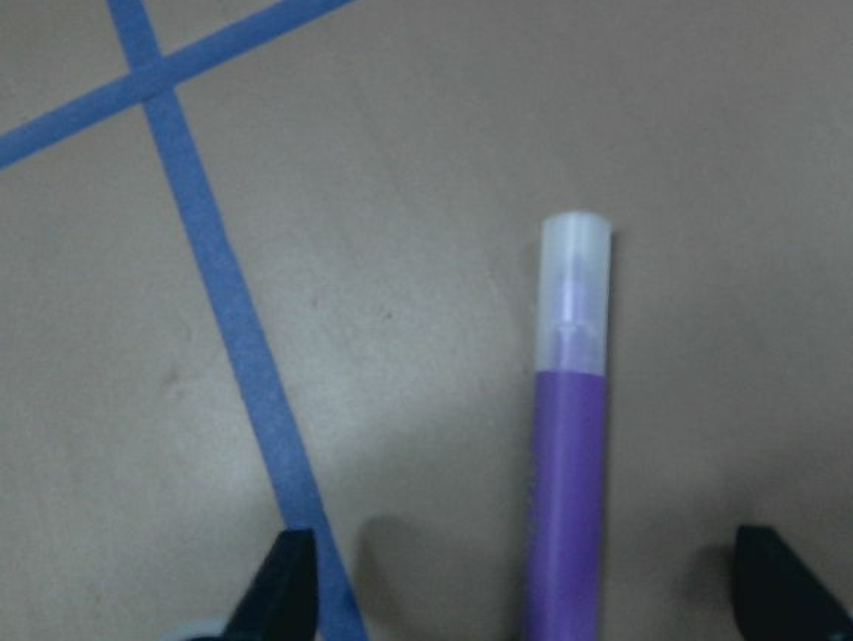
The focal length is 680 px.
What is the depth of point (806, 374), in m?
0.152
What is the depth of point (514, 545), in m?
0.153
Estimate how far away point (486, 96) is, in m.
0.176
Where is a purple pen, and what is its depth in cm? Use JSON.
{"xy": [563, 582], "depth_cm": 14.2}
